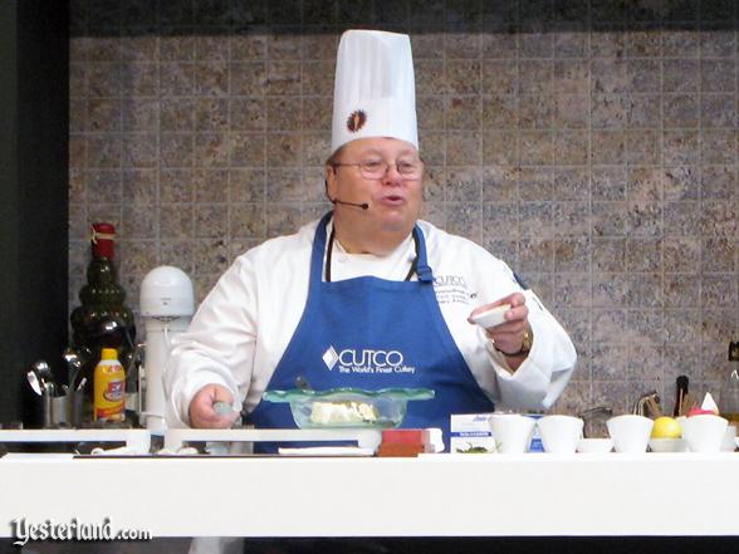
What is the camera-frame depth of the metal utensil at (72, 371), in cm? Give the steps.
Edges: (69, 347), (75, 390)
Physical size across the view ≈ 8.7 cm
Size in pixels = √((75 - 69)² + (390 - 347)²) = 43 px
Focal length ≈ 4860 px
Distance = focal length × physical size / size in pixels = 4860 × 8.7 / 43 = 983.3 cm
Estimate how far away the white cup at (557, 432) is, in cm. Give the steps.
Edges: (537, 426), (583, 426)
Physical size across the view ≈ 7.5 cm
Size in pixels = 583 - 537 = 46 px
Distance = focal length × physical size / size in pixels = 4860 × 7.5 / 46 = 792.4 cm
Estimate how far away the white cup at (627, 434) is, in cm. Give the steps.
Edges: (606, 426), (653, 426)
Physical size across the view ≈ 7.5 cm
Size in pixels = 653 - 606 = 47 px
Distance = focal length × physical size / size in pixels = 4860 × 7.5 / 47 = 775.5 cm
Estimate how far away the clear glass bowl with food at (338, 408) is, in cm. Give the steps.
Edges: (262, 399), (432, 399)
Physical size across the view ≈ 28.4 cm
Size in pixels = 432 - 262 = 170 px
Distance = focal length × physical size / size in pixels = 4860 × 28.4 / 170 = 811.9 cm
